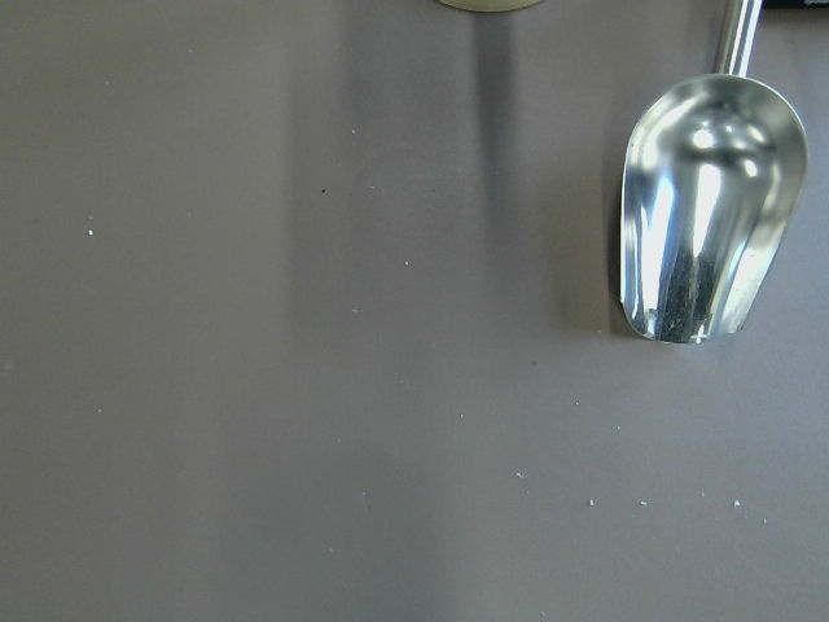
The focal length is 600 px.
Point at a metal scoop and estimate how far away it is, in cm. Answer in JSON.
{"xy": [718, 156], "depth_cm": 33.9}
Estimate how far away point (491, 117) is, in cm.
37.8
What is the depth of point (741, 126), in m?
0.334
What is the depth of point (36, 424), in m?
0.359
